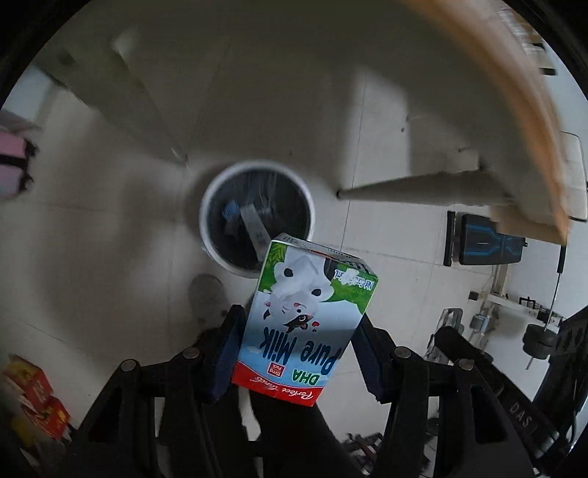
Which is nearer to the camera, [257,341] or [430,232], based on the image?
[257,341]

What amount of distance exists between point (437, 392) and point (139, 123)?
1.413ft

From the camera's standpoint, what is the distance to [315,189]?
30.74 inches

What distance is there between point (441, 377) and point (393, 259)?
3.180ft

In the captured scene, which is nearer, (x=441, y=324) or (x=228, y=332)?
(x=228, y=332)

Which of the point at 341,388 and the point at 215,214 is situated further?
the point at 341,388

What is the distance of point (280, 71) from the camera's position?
660 mm

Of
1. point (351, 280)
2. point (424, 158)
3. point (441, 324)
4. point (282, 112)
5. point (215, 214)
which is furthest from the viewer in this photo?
point (441, 324)

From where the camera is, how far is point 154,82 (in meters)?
0.525

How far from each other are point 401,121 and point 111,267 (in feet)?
4.378

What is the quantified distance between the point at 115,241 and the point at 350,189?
83.9 centimetres

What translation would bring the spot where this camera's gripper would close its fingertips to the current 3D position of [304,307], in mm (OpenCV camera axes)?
(4, -10, -36)

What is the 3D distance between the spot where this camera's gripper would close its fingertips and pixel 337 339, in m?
0.040

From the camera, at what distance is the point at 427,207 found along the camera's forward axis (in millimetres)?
989

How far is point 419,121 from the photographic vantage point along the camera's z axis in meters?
0.882

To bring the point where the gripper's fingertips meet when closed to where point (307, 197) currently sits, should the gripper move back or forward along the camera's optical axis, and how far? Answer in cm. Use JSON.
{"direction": "forward", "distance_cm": 35.2}

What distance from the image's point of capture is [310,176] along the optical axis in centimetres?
76.7

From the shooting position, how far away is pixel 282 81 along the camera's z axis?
671 millimetres

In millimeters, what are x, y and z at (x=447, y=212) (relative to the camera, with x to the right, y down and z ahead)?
(858, -212, 1063)

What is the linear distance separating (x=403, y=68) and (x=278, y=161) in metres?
0.915

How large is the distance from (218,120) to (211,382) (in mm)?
779

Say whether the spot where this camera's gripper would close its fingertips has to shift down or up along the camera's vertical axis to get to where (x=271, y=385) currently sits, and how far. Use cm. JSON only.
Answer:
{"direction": "down", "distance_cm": 3.5}

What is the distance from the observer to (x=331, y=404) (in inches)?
40.05

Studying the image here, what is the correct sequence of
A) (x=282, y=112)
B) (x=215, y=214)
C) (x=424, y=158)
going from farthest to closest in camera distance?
(x=424, y=158), (x=282, y=112), (x=215, y=214)

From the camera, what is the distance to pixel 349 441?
1.149 m

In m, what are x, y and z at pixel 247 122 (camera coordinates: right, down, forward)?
(-0.164, -0.428, 0.667)

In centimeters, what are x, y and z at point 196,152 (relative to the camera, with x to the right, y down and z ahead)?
(-32.1, -31.4, 63.5)
